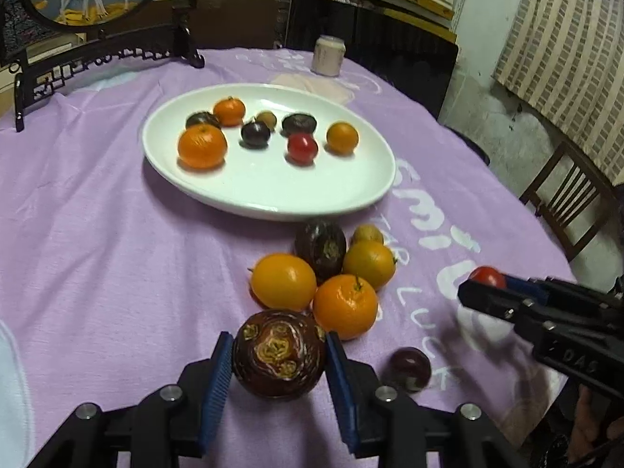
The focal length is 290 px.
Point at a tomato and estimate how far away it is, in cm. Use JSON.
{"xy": [302, 146], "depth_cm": 26.4}
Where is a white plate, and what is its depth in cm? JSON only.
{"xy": [254, 185], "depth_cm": 24.9}
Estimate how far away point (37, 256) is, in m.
0.173
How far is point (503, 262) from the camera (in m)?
0.251
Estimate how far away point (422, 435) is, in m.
0.059
